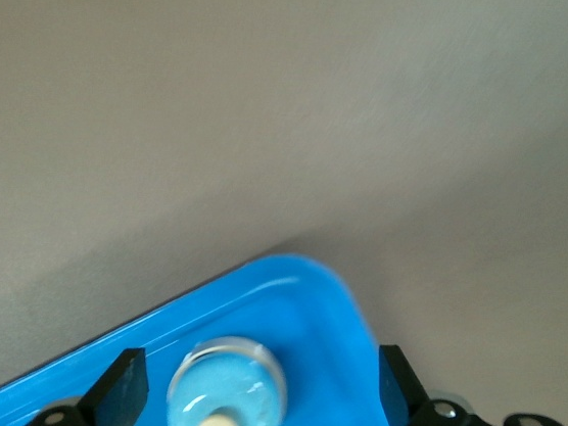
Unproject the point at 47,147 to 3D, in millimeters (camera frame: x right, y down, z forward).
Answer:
(-135, -37, 226)

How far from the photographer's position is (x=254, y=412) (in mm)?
197

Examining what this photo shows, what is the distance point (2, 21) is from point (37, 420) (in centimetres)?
22.1

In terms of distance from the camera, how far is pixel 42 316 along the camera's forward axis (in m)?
0.232

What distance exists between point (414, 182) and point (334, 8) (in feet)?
0.355

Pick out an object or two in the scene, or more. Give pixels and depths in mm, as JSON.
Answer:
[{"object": "blue bell", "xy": [227, 405], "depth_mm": 195}]

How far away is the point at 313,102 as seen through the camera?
0.224m

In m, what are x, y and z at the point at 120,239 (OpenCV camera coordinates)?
(-0.095, 0.015, 0.229)

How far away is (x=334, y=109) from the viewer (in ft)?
0.735

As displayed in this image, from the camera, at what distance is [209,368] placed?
0.664 ft

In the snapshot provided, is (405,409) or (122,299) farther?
(122,299)

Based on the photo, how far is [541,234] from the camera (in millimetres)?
229

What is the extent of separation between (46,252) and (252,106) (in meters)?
0.147

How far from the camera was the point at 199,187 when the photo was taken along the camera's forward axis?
227 millimetres

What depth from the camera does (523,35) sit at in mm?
221

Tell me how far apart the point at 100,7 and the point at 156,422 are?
241mm

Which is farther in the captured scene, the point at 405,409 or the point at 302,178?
the point at 302,178
